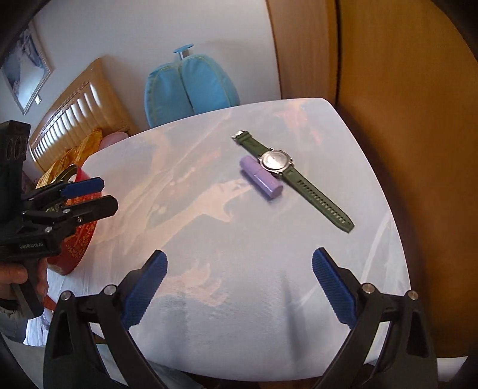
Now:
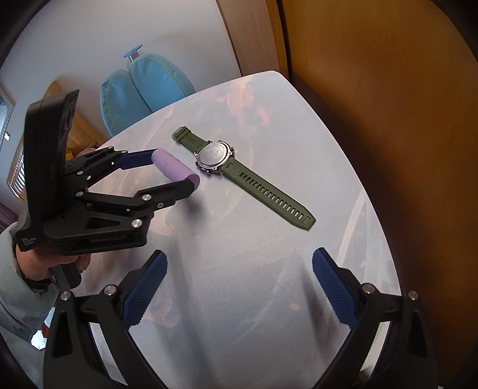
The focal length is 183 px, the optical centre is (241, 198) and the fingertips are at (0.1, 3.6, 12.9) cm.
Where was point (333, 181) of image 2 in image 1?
[369, 197]
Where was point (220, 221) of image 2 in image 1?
[278, 216]
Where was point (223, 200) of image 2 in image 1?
[282, 199]
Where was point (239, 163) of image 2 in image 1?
[297, 172]
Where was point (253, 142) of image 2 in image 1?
[308, 157]
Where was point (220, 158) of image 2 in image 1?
[281, 165]
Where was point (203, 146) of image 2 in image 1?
[265, 151]
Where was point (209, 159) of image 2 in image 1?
[272, 164]
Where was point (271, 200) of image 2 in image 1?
[321, 205]
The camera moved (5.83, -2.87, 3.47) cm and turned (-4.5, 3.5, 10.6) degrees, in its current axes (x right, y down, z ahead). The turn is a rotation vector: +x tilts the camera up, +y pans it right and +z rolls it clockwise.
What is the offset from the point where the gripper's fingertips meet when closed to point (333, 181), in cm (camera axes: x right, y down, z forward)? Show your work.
Match in image 1: (369, 197)
Lens distortion: too large to triangulate
Depth ≈ 18.6 cm
Right of the camera ≈ 10.4 cm
Down from the camera ≈ -2.0 cm
From the fingertips = (right, down, depth) - fingertips = (10.4, -2.0, 18.6) - (0.1, 3.6, 12.9) = (10.3, -5.6, 5.7) cm
Would the fingertips close on that exact spot? no
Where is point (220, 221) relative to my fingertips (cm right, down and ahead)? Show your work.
Match in image 1: (278, 216)
Lens distortion: small
With the camera's turn undone = (278, 216) rotated by (4.5, -3.5, -10.6) degrees = (268, 196)
Shift in x = 268 - 220 = 48 px
Pixels from centre = 268 - 241 = 27 px
Depth = (focal length · move right - pixels from centre · move ahead) / shift = (183 · 5.83 - 27 · 3.47) / 48 = (1066.89 - 93.69) / 48 = 973.2 / 48 = 20.3 cm
Right of the camera = (x - centre x) · depth / focal length = (220 - 241) · 20.3 / 183 = -2.3 cm
Down from the camera = (y - centre y) · depth / focal length = (221 - 198) · 20.3 / 183 = 2.6 cm
From the fingertips = (right, down, depth) - fingertips = (-2.3, 2.6, 20.3) - (0.1, 3.6, 12.9) = (-2.4, -1.0, 7.4) cm
Would the fingertips close on that exact spot? no
